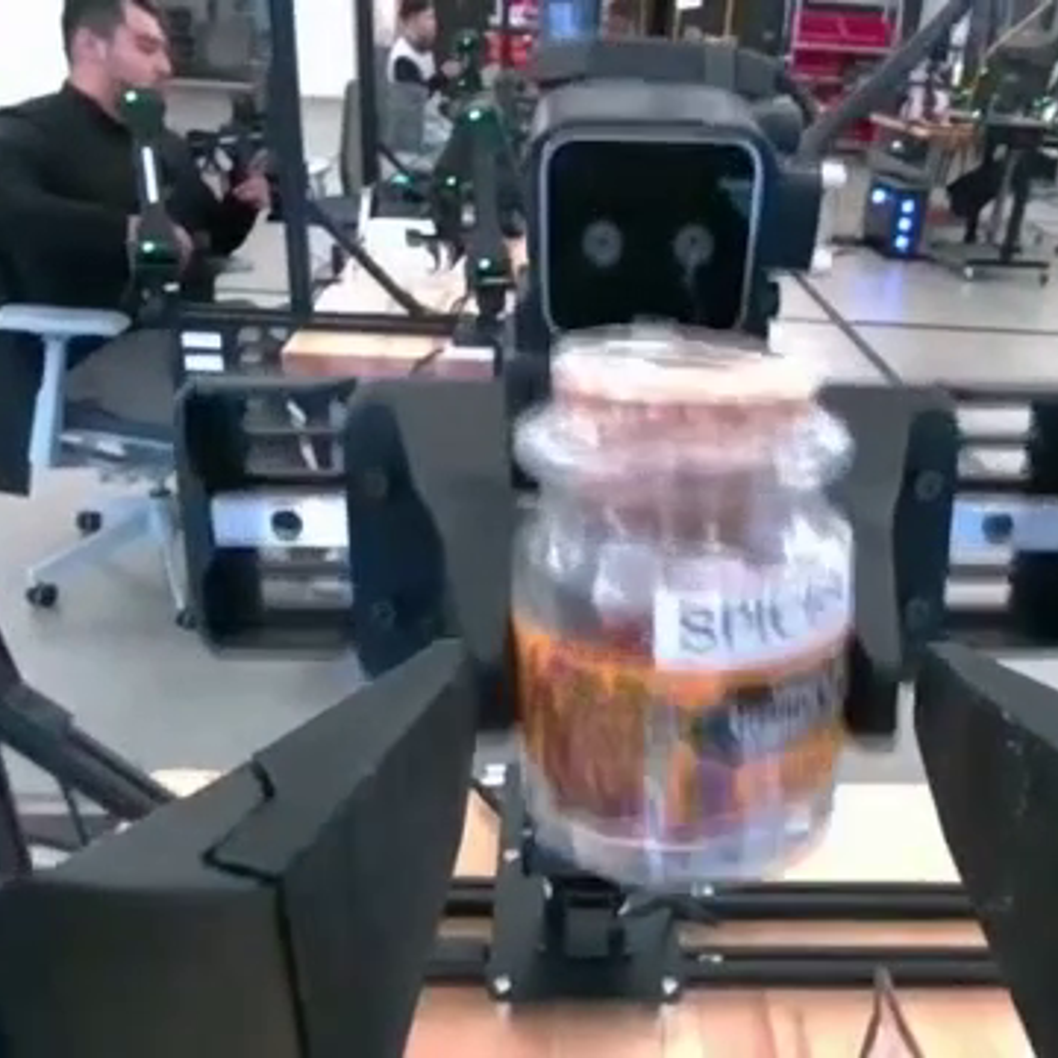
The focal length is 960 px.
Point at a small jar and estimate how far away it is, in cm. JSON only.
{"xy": [683, 606], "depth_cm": 9.9}
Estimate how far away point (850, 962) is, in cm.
64.3
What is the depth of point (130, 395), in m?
1.970
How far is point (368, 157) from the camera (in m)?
2.537
